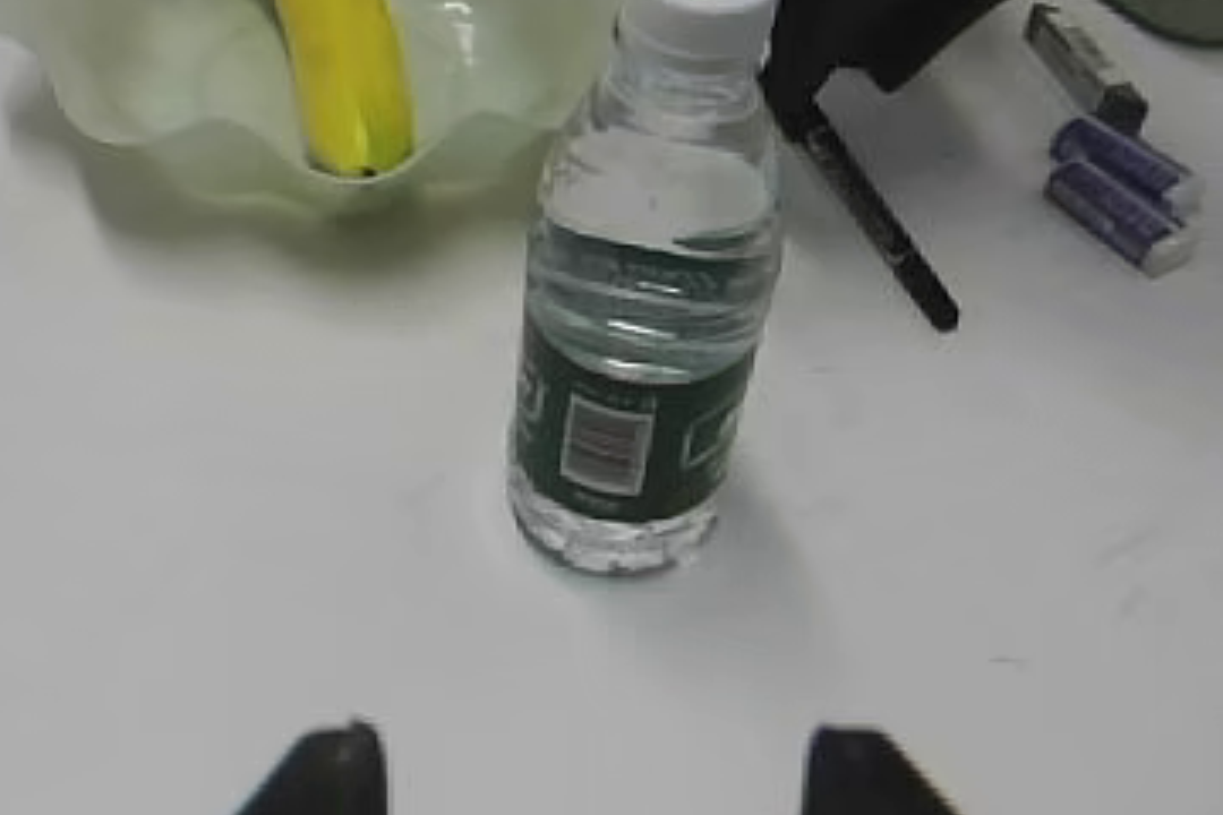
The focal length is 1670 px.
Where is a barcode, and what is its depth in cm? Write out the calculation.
Position in the image: (603, 443)
Edge pixels: (565, 439), (648, 456)
Size in pixels = √((648 - 565)² + (456 - 439)²) = 85 px
Actual size ≈ 2.0 cm
Distance from the camera = focal length × actual size / size in pixels = 1670 × 2.0 / 85 = 39.3 cm
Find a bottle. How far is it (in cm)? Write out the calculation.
Position in the image: (657, 239)
Edge pixels: (533, 227), (776, 275)
Size in pixels = √((776 - 533)² + (275 - 227)²) = 248 px
Actual size ≈ 5.6 cm
Distance from the camera = focal length × actual size / size in pixels = 1670 × 5.6 / 248 = 37.7 cm
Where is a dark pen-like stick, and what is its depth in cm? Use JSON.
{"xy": [851, 181], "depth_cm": 55.2}
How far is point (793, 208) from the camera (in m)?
0.548
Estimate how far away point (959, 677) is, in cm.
42.6
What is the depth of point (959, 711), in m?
0.419
